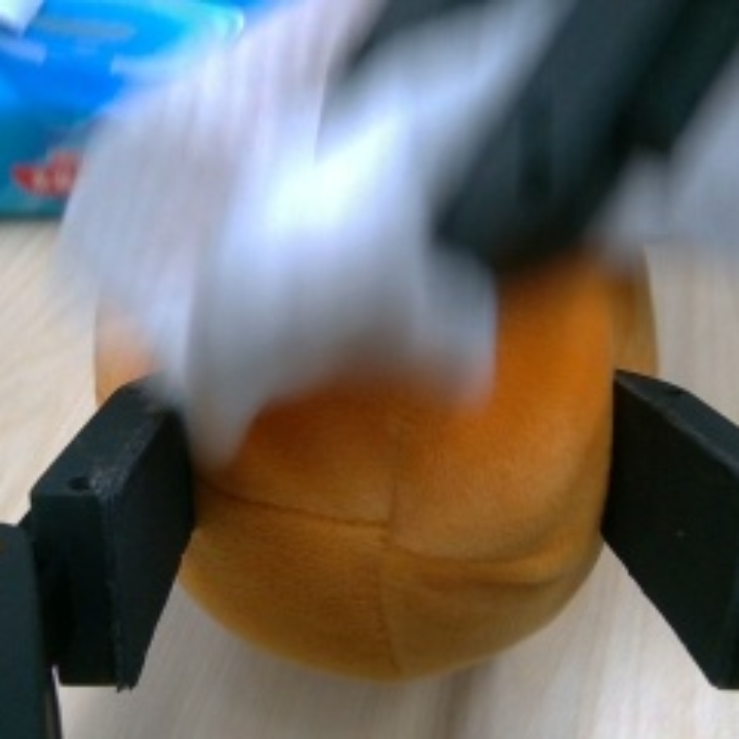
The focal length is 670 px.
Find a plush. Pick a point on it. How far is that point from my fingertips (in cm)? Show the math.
Where the fingertips would meet: at (392, 414), depth ≈ 11.4 cm
Plush: at (395, 543), depth ≈ 8.0 cm
Forward = object depth − fingertip depth = 8.0 − 11.4 = -3.4 cm
Right of the fingertips ≈ -0.2 cm
Down from the fingertips ≈ 1.3 cm
Total distance = √(forward² + right² + down²) = √((-3.4)² + (-0.2)² + 1.3²) = 3.6 cm
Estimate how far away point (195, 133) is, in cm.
6.7
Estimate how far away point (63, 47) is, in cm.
27.6
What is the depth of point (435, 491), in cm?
7.8
